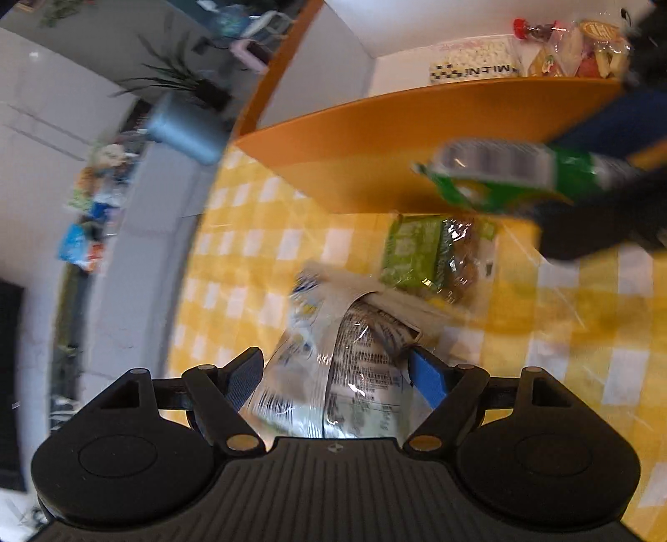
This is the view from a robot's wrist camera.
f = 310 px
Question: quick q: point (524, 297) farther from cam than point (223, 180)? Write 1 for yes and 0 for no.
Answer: 0

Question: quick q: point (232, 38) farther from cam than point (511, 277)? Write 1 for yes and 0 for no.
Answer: 1

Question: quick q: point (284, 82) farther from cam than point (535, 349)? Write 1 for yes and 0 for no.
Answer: 1

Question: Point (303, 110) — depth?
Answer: 20.3 cm

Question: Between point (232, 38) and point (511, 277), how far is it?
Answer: 221.5 cm

